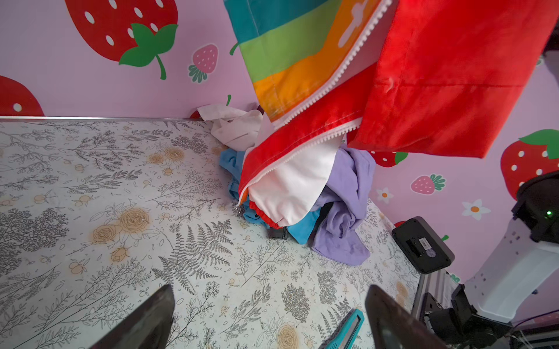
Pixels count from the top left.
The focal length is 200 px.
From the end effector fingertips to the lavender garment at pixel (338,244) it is 430mm.
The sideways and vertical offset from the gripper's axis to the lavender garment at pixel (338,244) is 166mm right and 258mm down.
